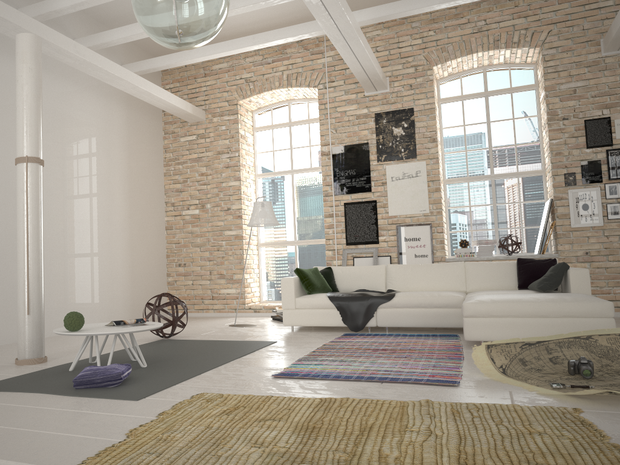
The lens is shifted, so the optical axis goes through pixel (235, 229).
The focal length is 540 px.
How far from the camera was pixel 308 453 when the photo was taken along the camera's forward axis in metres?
2.26

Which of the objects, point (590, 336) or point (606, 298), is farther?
point (606, 298)

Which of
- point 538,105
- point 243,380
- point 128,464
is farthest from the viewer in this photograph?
point 538,105

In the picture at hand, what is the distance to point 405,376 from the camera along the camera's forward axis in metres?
3.74

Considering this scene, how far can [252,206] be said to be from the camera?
9.73 m

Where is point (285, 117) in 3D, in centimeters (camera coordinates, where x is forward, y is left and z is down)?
(981, -91, -205)

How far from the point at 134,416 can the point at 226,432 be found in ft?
2.06

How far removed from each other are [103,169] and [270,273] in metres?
3.48

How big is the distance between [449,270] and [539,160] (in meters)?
2.85

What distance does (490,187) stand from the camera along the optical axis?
835cm

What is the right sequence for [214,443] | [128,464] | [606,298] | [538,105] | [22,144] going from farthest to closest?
[538,105], [606,298], [22,144], [214,443], [128,464]

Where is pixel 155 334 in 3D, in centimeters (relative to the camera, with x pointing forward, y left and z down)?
(639, 94, 124)

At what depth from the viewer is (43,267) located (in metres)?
5.07

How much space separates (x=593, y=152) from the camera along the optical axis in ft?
23.7

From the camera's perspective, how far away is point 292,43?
29.8 feet

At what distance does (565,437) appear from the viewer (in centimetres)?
234

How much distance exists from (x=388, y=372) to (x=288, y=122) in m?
6.57

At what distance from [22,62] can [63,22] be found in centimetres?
306

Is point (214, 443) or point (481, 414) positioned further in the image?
point (481, 414)

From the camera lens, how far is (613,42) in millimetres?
6870

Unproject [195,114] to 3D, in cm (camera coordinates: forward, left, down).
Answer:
(938, 69, -201)

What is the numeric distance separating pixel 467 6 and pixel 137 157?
18.5 feet

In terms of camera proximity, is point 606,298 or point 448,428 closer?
point 448,428
